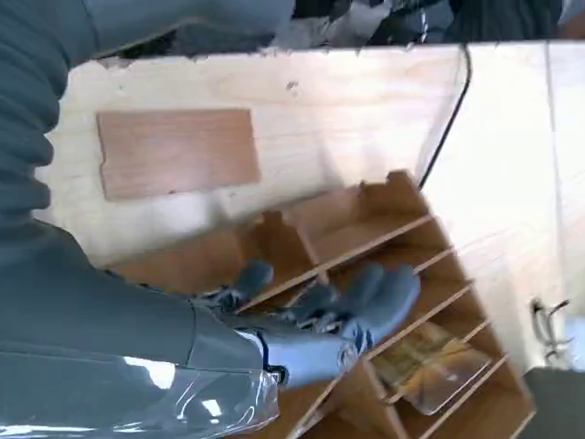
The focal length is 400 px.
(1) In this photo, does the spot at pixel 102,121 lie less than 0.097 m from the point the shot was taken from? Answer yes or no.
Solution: No.
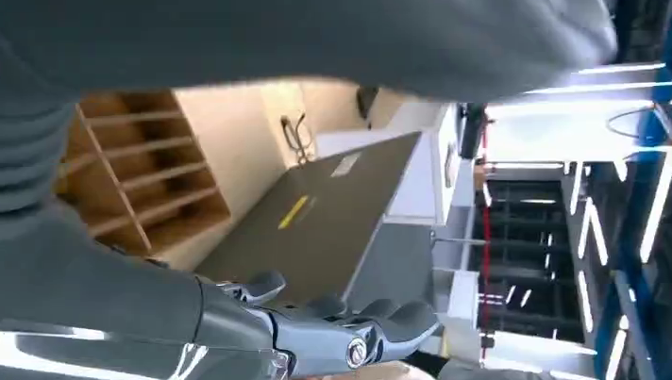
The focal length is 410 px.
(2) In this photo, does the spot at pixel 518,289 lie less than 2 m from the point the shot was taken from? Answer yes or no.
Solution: No.
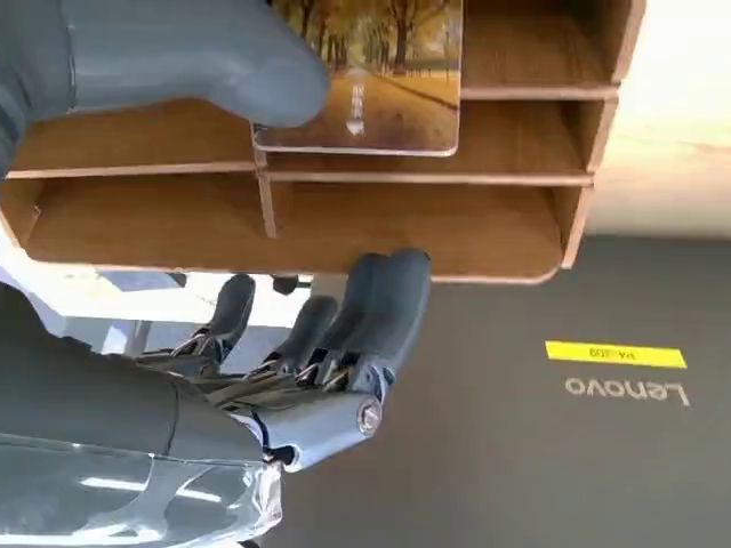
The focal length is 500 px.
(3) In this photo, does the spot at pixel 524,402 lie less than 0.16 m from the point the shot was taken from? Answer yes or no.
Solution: No.
